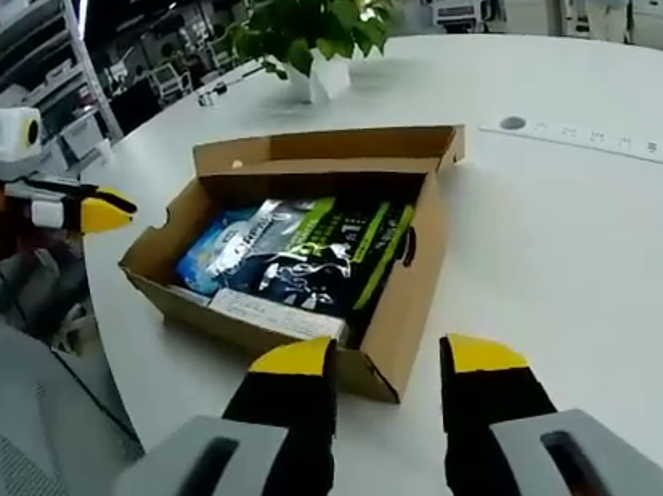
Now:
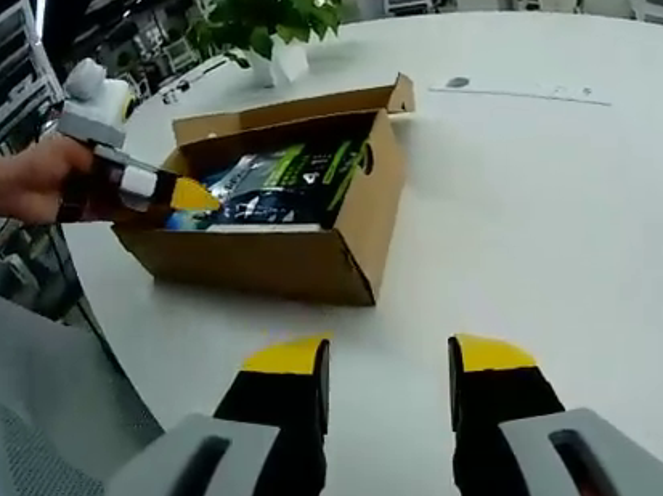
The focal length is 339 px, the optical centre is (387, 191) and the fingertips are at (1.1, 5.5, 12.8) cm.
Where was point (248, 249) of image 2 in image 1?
[261, 336]
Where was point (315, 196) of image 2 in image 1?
[343, 279]
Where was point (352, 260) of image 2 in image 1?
[378, 375]
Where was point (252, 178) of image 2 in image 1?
[274, 236]
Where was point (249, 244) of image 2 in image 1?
[263, 334]
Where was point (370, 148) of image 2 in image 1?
[413, 231]
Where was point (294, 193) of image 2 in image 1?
[319, 270]
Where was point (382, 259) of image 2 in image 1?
[412, 358]
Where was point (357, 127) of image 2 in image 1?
[399, 188]
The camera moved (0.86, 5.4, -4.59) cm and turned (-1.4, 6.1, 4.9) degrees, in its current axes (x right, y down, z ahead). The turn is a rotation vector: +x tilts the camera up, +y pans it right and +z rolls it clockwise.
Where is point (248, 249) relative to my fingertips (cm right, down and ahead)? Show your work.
Same point in image 1: (261, 336)
Lens distortion: too large to triangulate
Estimated depth: about 23.7 cm
Right of the camera: about -10.4 cm
Down from the camera: about 4.4 cm
From the fingertips = (right, down, depth) - fingertips = (-10.4, 4.4, 23.7) - (1.1, 5.5, 12.8) = (-11.5, -1.1, 10.9) cm
Between the fingers? no
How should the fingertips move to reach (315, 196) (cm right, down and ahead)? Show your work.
Same point in image 1: (343, 279)
Lens distortion: small
Corrected for the turn = (343, 279) rotated by (1.4, -6.1, -4.9) degrees = (314, 277)
Shift in y = 277 - 196 = 81 px
Pixels from centre = 277 - 191 = 86 px
Depth = (focal length * move down - pixels from centre * move ahead) / shift = (339 * 5.4 - 86 * (-4.59)) / 81 = (1830.6 - (-394.74)) / 81 = 2225.34 / 81 = 27.5 cm
Right of the camera = (x - centre x) * depth / focal length = (315 - 387) * 27.5 / 339 = -5.8 cm
Down from the camera = (y - centre y) * depth / focal length = (196 - 191) * 27.5 / 339 = 0.4 cm
From the fingertips = (right, down, depth) - fingertips = (-5.8, 0.4, 27.5) - (1.1, 5.5, 12.8) = (-6.9, -5.1, 14.7) cm
Between the fingers? no
